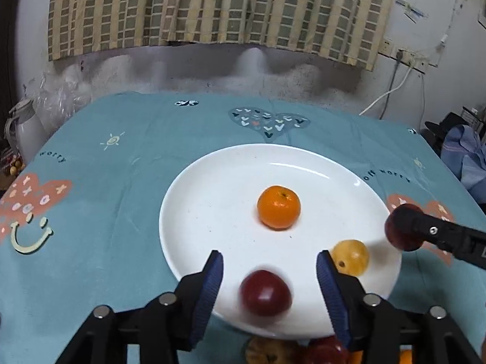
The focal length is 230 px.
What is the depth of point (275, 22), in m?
0.667
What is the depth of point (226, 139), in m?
0.359
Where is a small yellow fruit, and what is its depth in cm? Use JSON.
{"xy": [349, 257], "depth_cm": 19.9}
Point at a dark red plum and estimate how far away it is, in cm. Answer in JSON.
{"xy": [265, 293], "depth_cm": 15.1}
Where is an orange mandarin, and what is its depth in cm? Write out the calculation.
Location: (279, 206)
Edge pixels: (257, 200), (299, 216)
Apparent size = √((299 - 257)² + (216 - 200)²) = 45 px
Actual size ≈ 4.5 cm
Depth = focal length × actual size / apparent size = 230 × 4.5 / 45 = 23.0 cm
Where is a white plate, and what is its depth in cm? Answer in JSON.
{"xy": [208, 198], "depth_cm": 25.9}
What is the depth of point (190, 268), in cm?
18.3
